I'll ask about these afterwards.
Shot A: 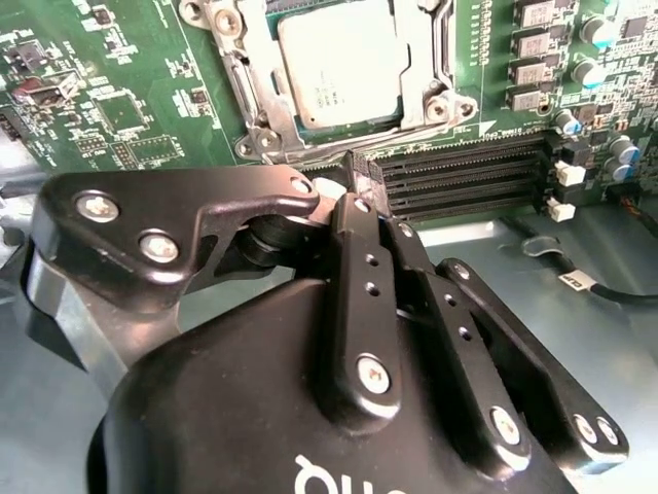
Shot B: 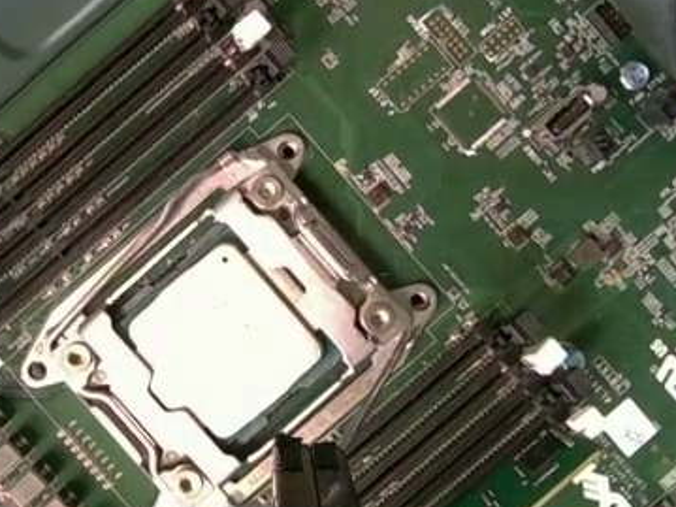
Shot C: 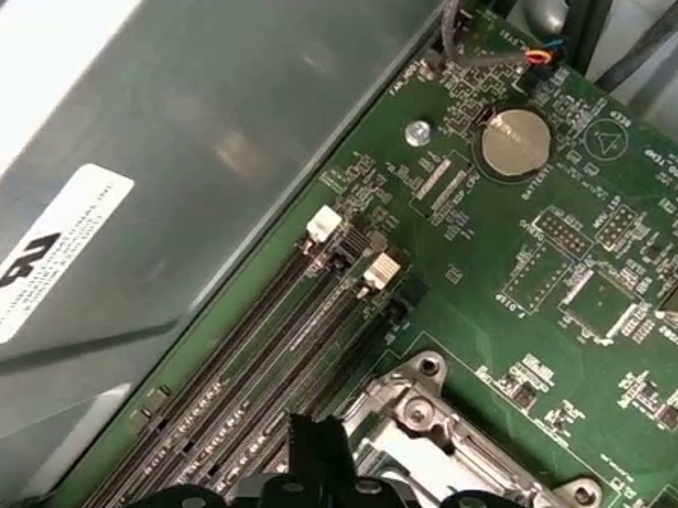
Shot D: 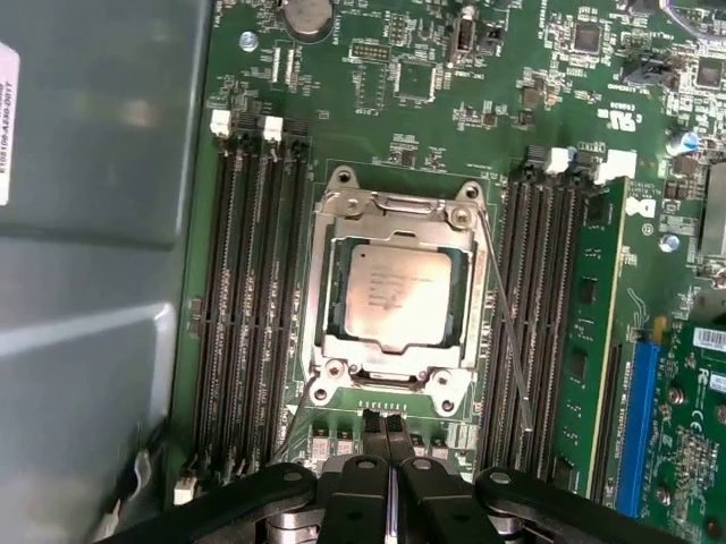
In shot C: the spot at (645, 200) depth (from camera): 18 cm.
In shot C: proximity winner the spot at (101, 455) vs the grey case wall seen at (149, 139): The grey case wall seen at (149, 139).
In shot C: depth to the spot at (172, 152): 9 cm.
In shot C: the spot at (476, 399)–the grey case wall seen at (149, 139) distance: 14 cm.
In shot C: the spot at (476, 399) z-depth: 18 cm.
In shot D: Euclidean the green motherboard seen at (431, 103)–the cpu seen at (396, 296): 9 cm.
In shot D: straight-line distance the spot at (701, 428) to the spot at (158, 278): 21 cm.
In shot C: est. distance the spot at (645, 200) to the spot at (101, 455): 18 cm.
